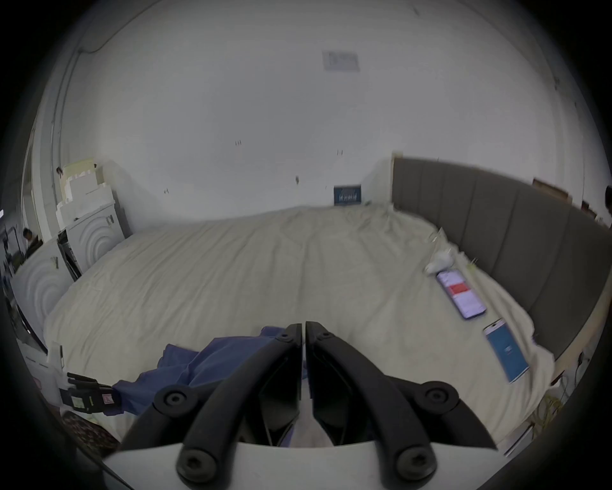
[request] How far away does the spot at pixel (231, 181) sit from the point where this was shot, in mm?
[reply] 1051
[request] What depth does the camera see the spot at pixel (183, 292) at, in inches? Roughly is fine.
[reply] 18
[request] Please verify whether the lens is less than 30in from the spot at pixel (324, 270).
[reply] Yes
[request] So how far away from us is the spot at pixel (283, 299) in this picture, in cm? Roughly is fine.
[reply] 42
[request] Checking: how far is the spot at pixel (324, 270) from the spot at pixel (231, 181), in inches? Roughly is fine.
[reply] 36
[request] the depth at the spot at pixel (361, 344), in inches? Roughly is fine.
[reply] 12
